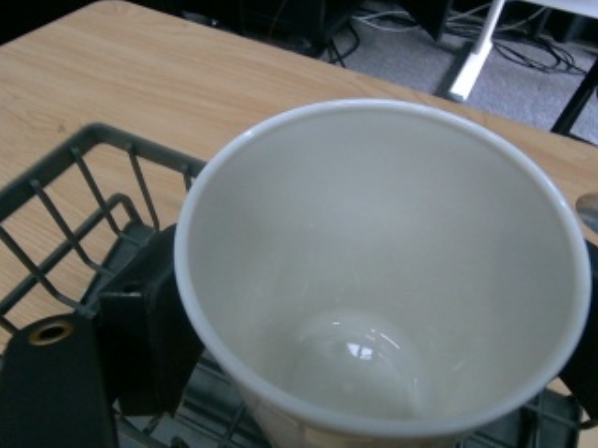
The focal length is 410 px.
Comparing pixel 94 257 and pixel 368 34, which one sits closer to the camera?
pixel 94 257

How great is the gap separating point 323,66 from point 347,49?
1.377 meters

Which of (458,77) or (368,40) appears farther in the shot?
(368,40)

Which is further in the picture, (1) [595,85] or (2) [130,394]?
(1) [595,85]

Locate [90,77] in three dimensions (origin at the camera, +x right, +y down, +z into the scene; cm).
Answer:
(-18.8, -13.3, 37.7)

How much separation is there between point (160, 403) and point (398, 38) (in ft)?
6.266

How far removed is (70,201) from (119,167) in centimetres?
4.1

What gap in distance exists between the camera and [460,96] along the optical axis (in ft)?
4.651

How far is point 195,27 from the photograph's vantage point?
0.447 metres

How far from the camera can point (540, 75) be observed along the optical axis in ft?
5.165

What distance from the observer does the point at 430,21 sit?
4.844ft

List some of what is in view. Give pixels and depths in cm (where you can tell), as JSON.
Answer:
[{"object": "glossy white paper cup", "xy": [383, 280]}, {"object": "light wooden table", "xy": [66, 74], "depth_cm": 38.0}, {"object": "dark grey wire basket", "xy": [47, 231]}]

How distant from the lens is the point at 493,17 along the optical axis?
4.881 ft

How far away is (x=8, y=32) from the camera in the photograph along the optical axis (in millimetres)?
918

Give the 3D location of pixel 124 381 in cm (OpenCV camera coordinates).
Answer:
(-3.0, 2.7, 7.3)

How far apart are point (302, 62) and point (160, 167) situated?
191 mm

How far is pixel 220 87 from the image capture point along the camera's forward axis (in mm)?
376

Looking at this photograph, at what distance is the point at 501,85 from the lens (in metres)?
1.516
